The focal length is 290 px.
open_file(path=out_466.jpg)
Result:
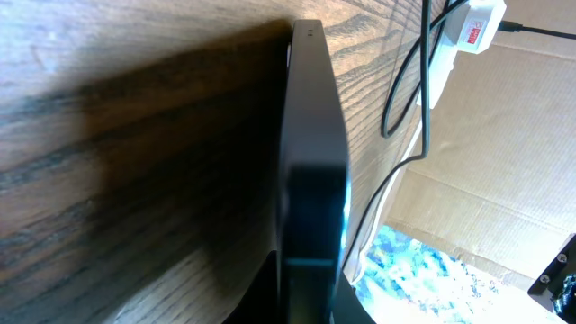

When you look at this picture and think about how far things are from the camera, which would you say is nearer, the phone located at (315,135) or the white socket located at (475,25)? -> Checking the phone located at (315,135) against the white socket located at (475,25), the one with less depth is the phone.
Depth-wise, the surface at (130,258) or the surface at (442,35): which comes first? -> Between the surface at (130,258) and the surface at (442,35), the one more in the foreground is the surface at (130,258).
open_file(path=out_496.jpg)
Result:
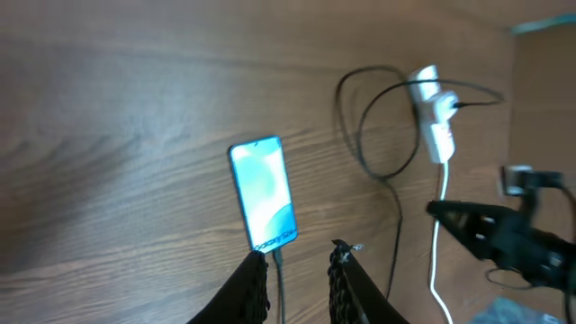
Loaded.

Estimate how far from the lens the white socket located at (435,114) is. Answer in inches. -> In this image, the depth of the white socket located at (435,114) is roughly 21.6 in.
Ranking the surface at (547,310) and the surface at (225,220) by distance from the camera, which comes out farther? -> Between the surface at (547,310) and the surface at (225,220), the more distant from the lens is the surface at (547,310).
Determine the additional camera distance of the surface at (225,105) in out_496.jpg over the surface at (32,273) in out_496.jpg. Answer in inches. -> Relative to the camera, the surface at (225,105) in out_496.jpg is deeper than the surface at (32,273) in out_496.jpg by 3.7 in.
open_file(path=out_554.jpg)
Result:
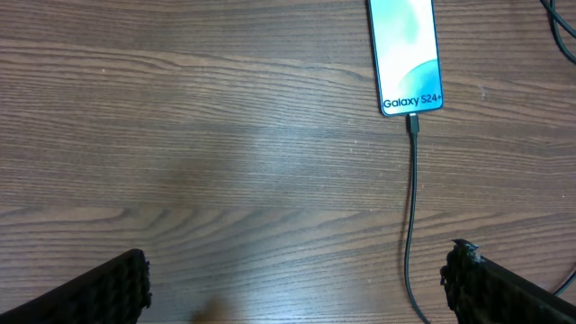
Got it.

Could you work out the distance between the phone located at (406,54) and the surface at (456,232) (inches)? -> A string stretched from the phone located at (406,54) to the surface at (456,232) would measure 8.7 in.
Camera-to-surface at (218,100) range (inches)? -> In camera coordinates, the surface at (218,100) has a depth of 12.2 in.
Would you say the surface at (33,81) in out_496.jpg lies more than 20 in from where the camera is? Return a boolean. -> false
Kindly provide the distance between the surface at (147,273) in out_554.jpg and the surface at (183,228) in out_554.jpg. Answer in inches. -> A straight line from the surface at (147,273) in out_554.jpg to the surface at (183,228) in out_554.jpg would be 9.2 in long.
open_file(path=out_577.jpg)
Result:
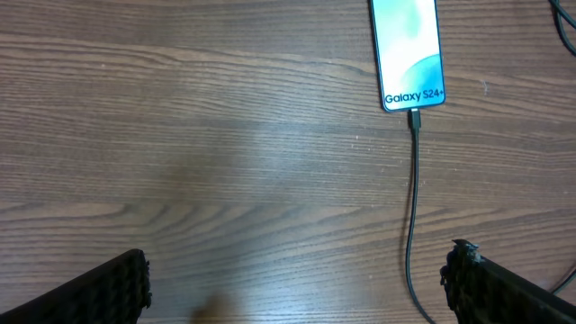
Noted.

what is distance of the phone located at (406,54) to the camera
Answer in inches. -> The phone located at (406,54) appears at a camera distance of 12.7 in.
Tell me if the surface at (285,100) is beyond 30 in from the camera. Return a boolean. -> false
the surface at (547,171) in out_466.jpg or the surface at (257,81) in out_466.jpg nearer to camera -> Checking the surface at (547,171) in out_466.jpg against the surface at (257,81) in out_466.jpg, the one with less depth is the surface at (257,81) in out_466.jpg.
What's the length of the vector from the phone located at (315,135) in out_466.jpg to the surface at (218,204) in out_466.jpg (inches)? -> A straight line from the phone located at (315,135) in out_466.jpg to the surface at (218,204) in out_466.jpg would be 2.0 in long.
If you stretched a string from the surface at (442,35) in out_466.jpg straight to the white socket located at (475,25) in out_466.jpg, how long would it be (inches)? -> Measured point to point, the surface at (442,35) in out_466.jpg and the white socket located at (475,25) in out_466.jpg are 1.6 in apart.
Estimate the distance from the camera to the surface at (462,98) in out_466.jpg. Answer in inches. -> The image puts the surface at (462,98) in out_466.jpg at a depth of 30.3 in.
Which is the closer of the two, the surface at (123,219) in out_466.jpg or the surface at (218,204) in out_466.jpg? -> In the depth comparison of the surface at (123,219) in out_466.jpg and the surface at (218,204) in out_466.jpg, the closer one is the surface at (123,219) in out_466.jpg.
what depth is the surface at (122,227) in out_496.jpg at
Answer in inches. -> The camera sees the surface at (122,227) in out_496.jpg at a depth of 12.3 in.
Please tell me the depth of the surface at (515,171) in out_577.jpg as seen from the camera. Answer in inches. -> The surface at (515,171) in out_577.jpg appears at a camera distance of 14.1 in.
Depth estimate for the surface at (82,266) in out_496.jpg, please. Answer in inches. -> The distance between the camera and the surface at (82,266) in out_496.jpg comes out to 11.7 in.
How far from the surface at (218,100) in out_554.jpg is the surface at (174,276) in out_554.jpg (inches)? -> Straight-line distance, the surface at (174,276) in out_554.jpg to the surface at (218,100) in out_554.jpg: 7.6 in.
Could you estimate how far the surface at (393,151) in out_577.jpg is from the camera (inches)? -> The image puts the surface at (393,151) in out_577.jpg at a depth of 13.2 in.
